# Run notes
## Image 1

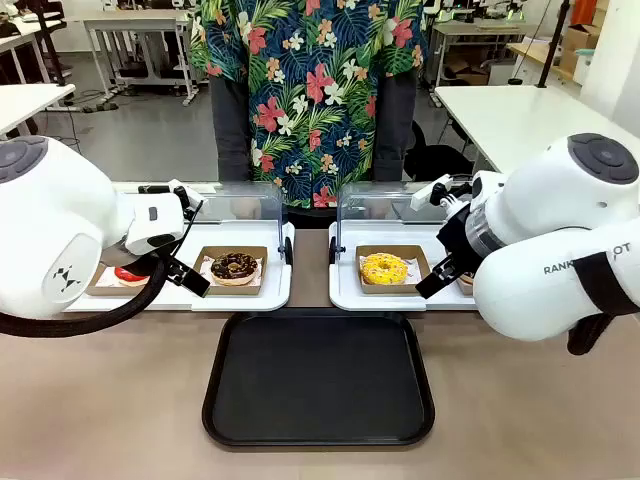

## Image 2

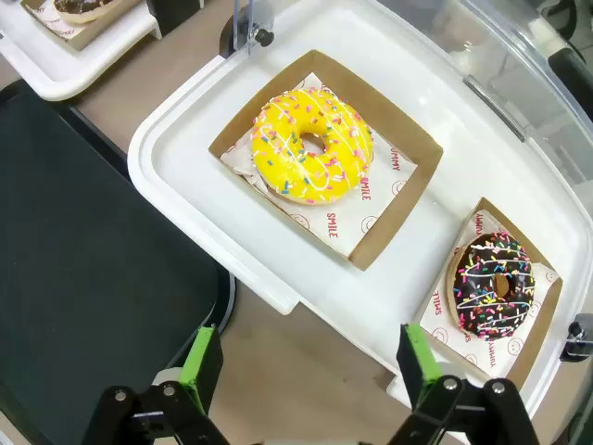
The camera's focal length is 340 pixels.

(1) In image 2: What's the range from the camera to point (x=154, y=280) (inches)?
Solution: From the lens, point (x=154, y=280) is about 9.6 in away.
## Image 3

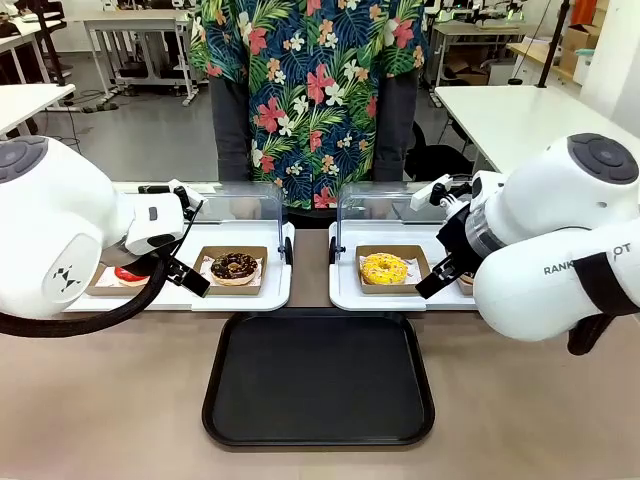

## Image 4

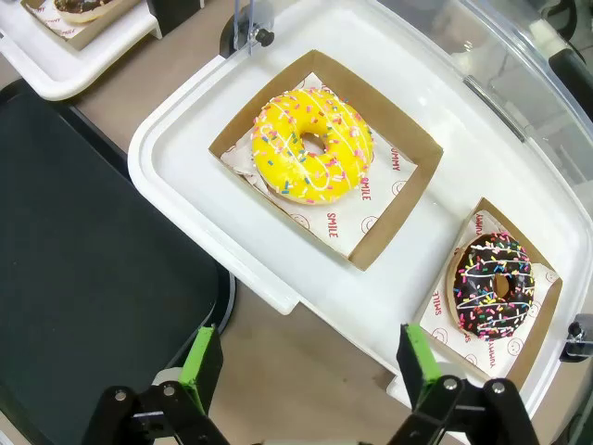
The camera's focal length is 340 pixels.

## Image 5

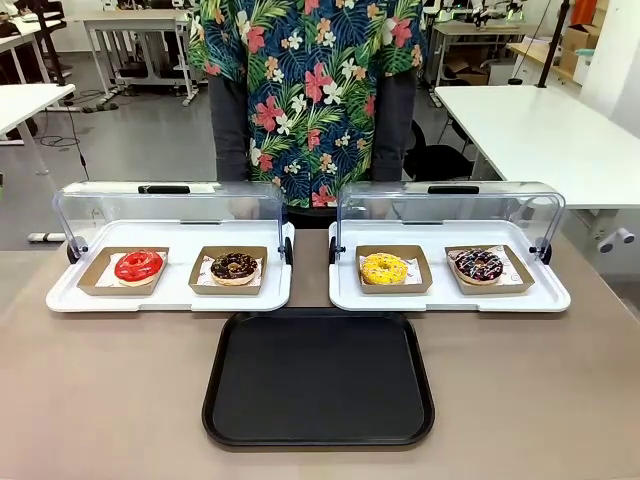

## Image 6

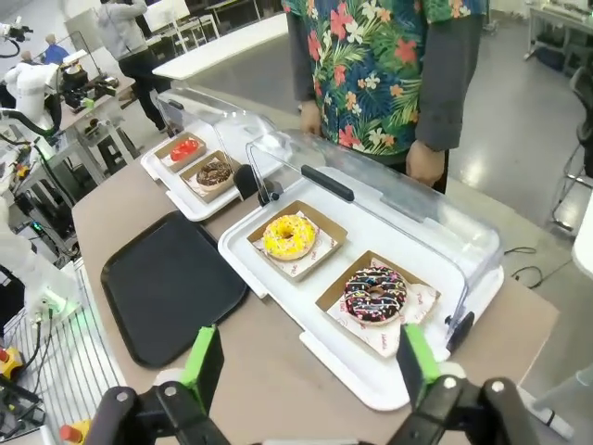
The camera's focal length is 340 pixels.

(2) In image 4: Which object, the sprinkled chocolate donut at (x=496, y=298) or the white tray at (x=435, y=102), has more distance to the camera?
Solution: Out of the sprinkled chocolate donut at (x=496, y=298) and the white tray at (x=435, y=102), the one further from the camera is the white tray.
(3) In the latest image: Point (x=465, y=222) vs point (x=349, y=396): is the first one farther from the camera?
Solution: no
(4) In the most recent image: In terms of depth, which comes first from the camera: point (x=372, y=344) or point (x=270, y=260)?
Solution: Between point (x=270, y=260) and point (x=372, y=344), the nearer to the camera turns out to be point (x=372, y=344).
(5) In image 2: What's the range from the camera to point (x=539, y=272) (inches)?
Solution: The camera sees point (x=539, y=272) at a depth of 9.1 in.
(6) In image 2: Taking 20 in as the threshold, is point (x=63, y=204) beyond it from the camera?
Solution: no
